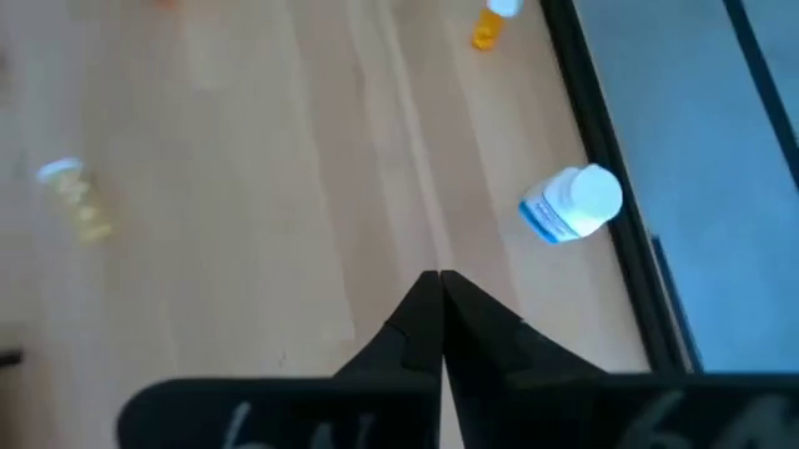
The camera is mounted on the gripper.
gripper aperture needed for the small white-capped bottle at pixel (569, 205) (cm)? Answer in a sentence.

Width-wise, the small white-capped bottle at pixel (569, 205) comes in at 4.9 cm.

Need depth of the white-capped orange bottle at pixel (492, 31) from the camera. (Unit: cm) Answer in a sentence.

In this image, the depth of the white-capped orange bottle at pixel (492, 31) is roughly 35.5 cm.

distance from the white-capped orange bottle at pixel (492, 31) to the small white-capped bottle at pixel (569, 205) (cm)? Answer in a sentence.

A straight line from the white-capped orange bottle at pixel (492, 31) to the small white-capped bottle at pixel (569, 205) would be 17.7 cm long.

